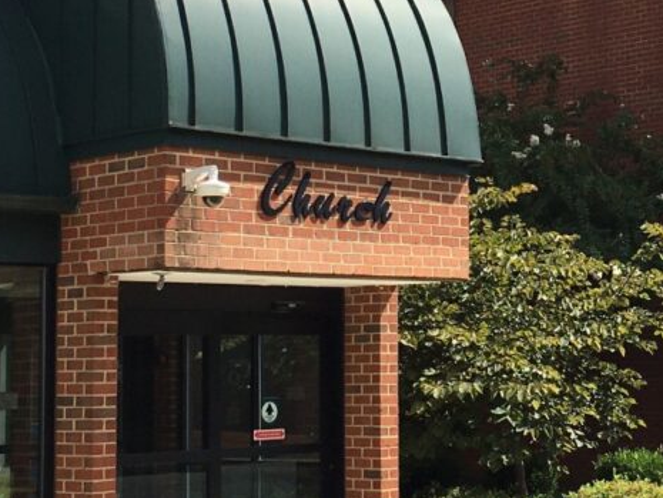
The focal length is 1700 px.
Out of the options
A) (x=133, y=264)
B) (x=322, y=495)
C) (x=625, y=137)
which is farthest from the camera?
(x=625, y=137)

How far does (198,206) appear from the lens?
40.2 ft

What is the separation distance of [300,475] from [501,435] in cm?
410

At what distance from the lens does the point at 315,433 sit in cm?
1493

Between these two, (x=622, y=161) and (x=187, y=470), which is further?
(x=622, y=161)

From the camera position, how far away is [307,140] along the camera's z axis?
1296 cm

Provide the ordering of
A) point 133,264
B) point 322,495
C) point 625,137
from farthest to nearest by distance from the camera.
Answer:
point 625,137, point 322,495, point 133,264

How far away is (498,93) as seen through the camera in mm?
26063

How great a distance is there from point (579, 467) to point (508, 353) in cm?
848

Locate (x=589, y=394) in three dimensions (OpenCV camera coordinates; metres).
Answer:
(2.88, 1.63, 18.89)

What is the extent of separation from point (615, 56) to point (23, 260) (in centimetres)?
1541

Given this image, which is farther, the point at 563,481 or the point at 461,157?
the point at 563,481

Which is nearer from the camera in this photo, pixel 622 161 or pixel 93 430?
pixel 93 430

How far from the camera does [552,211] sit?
77.6 feet

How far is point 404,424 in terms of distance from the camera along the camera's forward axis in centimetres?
1896

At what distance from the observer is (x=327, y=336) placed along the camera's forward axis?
1507 cm

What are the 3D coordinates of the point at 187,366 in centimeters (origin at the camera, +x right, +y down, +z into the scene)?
(-115, 94, 1384)

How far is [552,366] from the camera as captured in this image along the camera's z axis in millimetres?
18669

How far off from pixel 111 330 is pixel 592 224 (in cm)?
1188

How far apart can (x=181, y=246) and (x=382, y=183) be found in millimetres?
2176

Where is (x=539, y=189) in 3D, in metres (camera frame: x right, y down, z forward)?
(2.92, -0.84, 23.69)

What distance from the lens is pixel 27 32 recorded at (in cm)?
1331

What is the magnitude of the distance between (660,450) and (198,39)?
11132mm
